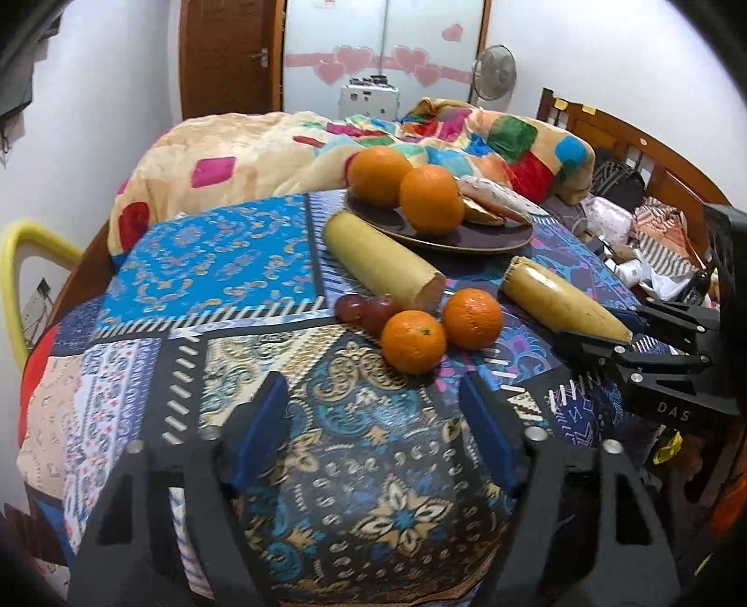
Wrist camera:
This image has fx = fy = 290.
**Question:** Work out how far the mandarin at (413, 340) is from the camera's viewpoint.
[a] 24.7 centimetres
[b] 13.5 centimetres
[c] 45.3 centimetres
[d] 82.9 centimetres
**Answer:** [b]

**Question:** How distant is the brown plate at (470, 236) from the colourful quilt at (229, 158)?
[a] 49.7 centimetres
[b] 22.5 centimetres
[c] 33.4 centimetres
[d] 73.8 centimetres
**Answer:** [a]

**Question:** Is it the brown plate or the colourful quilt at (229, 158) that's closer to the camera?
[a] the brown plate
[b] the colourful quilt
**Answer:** [a]

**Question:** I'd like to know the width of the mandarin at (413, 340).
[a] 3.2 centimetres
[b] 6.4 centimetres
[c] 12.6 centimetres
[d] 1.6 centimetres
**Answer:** [a]

